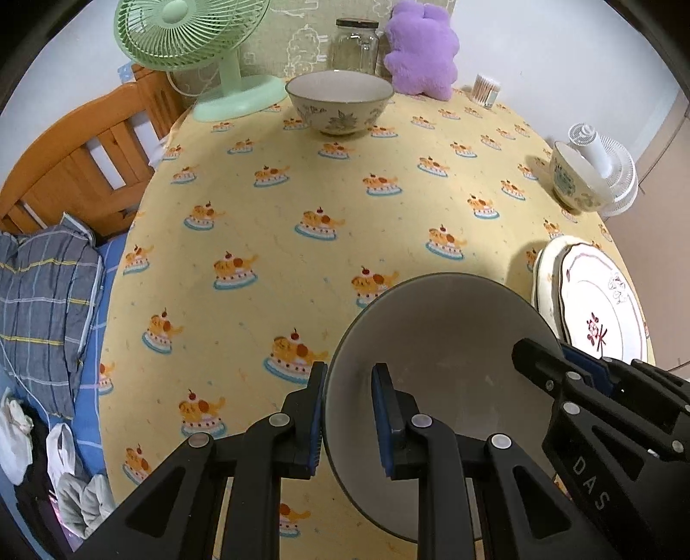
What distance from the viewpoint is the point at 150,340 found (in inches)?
6.67

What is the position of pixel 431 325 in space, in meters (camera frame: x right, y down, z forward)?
(0.044, 0.013, 0.134)

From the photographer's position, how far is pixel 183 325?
178 mm

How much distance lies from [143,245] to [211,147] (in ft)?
0.521

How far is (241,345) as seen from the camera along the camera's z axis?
0.177m

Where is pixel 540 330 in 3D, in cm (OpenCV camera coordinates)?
(10.0, 1.6, 11.1)

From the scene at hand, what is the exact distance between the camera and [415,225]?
23.1 centimetres

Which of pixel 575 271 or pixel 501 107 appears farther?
pixel 501 107

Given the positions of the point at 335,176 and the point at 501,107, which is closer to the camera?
the point at 335,176

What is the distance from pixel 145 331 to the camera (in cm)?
17.2

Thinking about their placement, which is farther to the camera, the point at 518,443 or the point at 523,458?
the point at 518,443

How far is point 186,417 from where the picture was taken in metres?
0.151

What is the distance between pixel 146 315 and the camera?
0.177 metres

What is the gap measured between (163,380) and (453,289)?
20.6 centimetres

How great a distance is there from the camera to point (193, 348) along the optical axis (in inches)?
6.77

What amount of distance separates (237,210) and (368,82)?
0.776 feet

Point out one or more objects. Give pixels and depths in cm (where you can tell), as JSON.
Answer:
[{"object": "glass jar", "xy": [354, 45]}, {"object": "purple plush toy", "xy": [420, 47]}, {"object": "yellow-clothed table", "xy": [345, 206], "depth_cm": 23.4}, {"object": "green fan", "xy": [194, 38]}, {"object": "cotton-swab pot", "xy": [484, 89]}, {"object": "large floral bowl", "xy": [339, 101]}]

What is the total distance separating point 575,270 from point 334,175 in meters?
0.258
